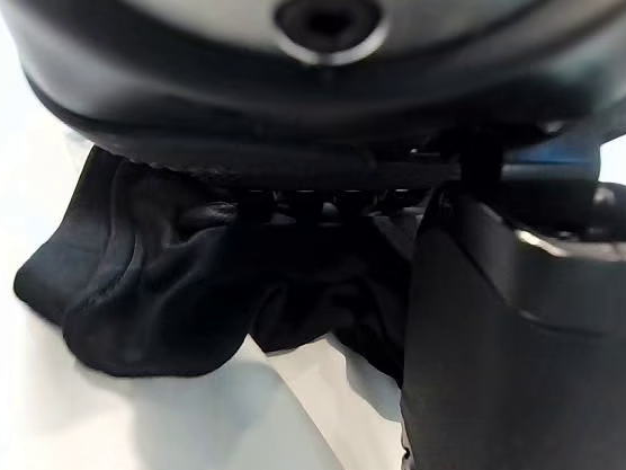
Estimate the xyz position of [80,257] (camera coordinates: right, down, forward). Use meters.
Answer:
(-0.074, 0.007, 0.111)

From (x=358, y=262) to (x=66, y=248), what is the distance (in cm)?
9.4

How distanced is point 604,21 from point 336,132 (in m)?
0.04

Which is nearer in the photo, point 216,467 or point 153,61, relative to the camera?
point 153,61

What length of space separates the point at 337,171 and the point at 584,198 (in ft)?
0.14

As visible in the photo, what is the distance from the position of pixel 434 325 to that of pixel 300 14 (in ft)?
0.17

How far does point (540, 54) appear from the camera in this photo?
0.139 feet

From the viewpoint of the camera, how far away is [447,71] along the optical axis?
0.148 feet

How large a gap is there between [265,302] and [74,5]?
90 mm

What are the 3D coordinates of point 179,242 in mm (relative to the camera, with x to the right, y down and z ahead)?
(-47, 3, 120)

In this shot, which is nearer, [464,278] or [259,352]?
[464,278]

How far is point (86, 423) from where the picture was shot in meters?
0.10

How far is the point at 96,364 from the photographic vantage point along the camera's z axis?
100 mm

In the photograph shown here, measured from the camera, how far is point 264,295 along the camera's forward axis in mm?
115

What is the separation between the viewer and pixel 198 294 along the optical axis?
11.2 cm

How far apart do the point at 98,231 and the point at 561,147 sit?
130 millimetres

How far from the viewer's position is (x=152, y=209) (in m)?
0.12

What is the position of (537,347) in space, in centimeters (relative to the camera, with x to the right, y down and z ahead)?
(2.8, 1.4, 4.0)

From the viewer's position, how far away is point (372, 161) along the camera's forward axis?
0.212 feet

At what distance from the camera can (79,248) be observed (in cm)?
11.2

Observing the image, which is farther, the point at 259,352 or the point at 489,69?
the point at 259,352
